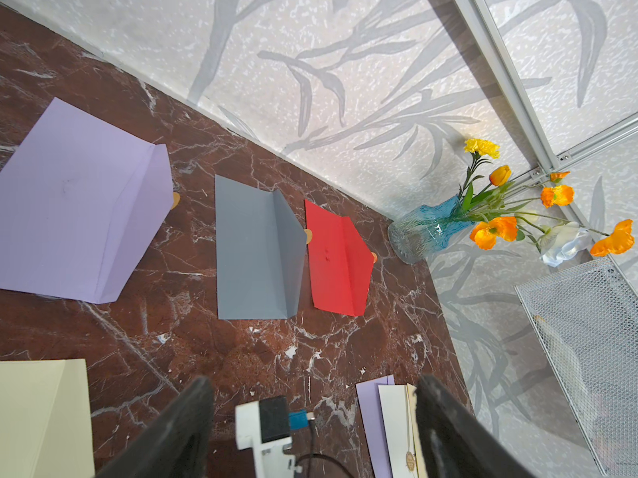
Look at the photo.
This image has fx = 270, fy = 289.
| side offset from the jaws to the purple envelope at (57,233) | left 10 inches |
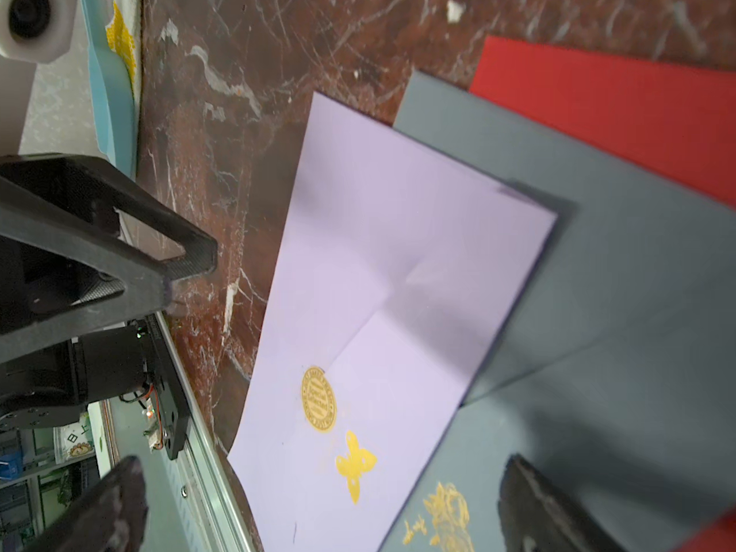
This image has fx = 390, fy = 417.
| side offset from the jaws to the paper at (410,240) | right 1 inch |
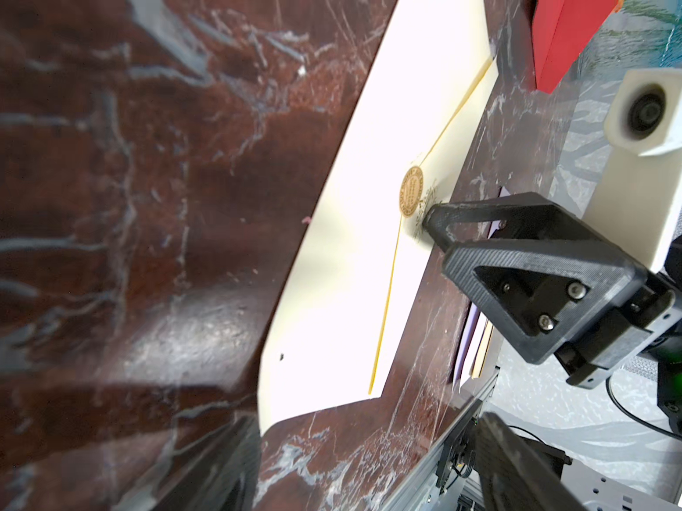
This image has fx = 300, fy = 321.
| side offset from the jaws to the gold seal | right 1 inch |
